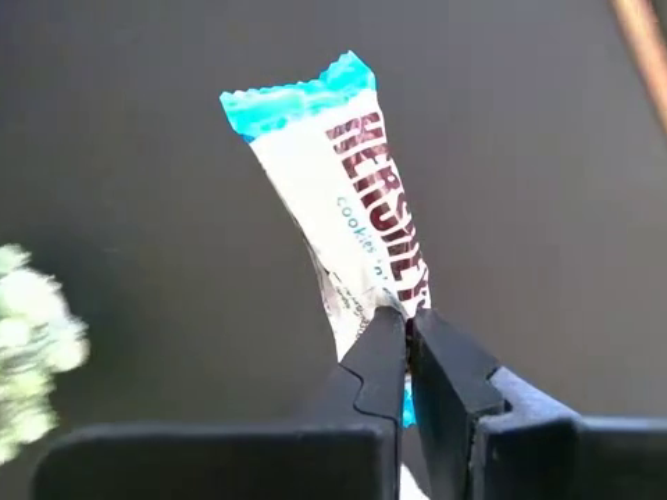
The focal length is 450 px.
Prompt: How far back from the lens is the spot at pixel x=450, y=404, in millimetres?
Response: 67 mm

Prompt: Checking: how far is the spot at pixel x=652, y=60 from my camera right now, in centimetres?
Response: 33.9 cm

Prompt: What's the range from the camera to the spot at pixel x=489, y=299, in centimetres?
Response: 35.9 cm

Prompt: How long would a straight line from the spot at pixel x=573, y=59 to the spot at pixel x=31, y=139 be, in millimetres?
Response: 428 mm

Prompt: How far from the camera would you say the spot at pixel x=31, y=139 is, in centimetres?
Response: 36.0 cm

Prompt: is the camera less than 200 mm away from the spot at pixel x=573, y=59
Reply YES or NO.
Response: NO

